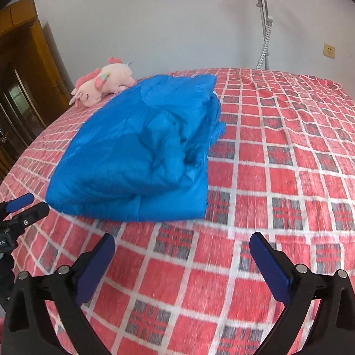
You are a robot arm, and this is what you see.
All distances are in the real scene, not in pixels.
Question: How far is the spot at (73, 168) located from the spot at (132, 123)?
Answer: 87 millimetres

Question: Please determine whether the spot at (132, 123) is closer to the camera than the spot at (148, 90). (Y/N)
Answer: Y

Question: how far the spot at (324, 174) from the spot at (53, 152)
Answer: 663 millimetres

